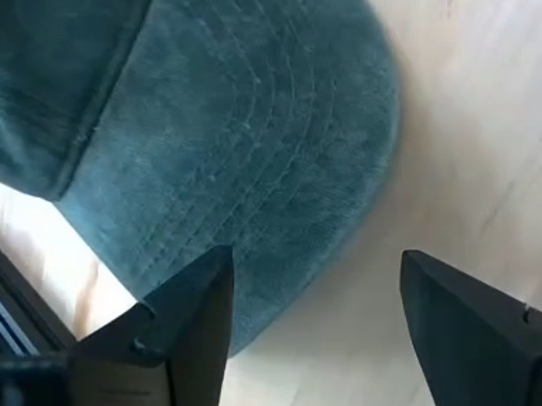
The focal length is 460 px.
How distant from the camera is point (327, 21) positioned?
5.59 inches

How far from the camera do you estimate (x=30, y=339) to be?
278 mm

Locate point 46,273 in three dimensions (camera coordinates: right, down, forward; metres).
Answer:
(-0.145, 0.046, 0.296)

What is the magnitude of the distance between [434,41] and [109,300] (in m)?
0.214

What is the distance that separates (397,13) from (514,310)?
0.102 metres

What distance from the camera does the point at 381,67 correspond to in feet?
0.450

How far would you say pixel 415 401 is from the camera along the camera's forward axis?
0.152 m

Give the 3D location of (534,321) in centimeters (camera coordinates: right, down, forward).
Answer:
(4.1, 1.8, 7.0)

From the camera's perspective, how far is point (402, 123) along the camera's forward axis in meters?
0.144

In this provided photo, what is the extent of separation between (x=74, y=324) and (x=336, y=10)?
0.241 m

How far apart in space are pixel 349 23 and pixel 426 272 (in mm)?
86

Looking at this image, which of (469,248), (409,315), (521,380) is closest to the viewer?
(521,380)

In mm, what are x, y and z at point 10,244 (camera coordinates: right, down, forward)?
(-184, 29, 323)

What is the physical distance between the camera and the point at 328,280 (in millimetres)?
165

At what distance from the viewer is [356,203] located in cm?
14.4

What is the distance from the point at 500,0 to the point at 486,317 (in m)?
0.096

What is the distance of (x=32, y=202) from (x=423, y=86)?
0.260 metres

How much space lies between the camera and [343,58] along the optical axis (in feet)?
0.461

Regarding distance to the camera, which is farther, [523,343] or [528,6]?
[528,6]

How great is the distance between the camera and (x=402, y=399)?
0.508ft

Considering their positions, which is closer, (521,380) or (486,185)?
(521,380)

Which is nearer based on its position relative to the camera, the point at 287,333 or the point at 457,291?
the point at 457,291

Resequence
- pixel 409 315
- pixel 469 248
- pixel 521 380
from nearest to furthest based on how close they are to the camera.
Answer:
pixel 521 380 → pixel 409 315 → pixel 469 248
